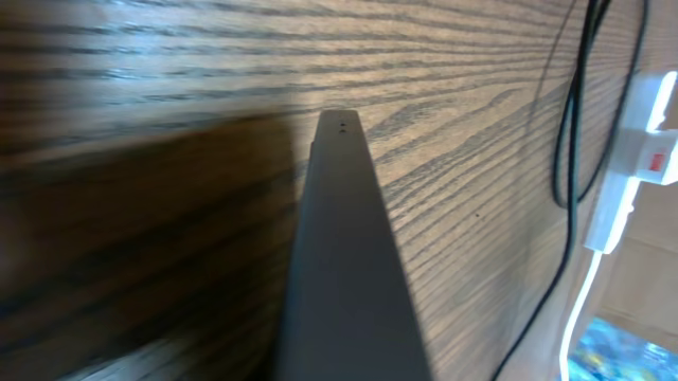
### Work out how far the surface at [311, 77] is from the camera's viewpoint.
3.5 inches

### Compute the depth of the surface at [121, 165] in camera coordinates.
2.6 inches

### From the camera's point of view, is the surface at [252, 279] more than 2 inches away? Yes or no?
yes

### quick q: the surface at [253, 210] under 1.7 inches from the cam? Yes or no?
no

